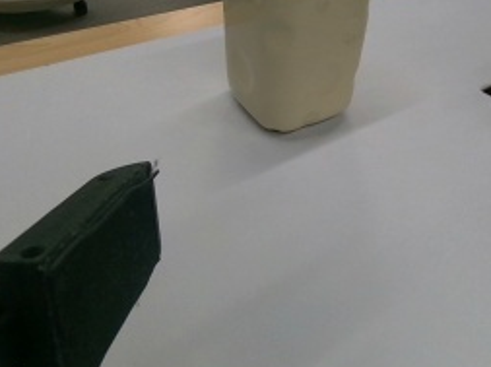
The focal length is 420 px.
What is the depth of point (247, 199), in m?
0.263
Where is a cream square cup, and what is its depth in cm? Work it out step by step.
Pixel: (311, 66)
Opposite edges: (225, 41), (362, 34)
Apparent span = √((362 - 225)² + (41 - 34)²) = 137 px
Actual span ≈ 9.6 cm
Depth = focal length × actual span / apparent span = 420 × 9.6 / 137 = 29.4 cm
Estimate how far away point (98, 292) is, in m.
0.070
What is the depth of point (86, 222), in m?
0.069
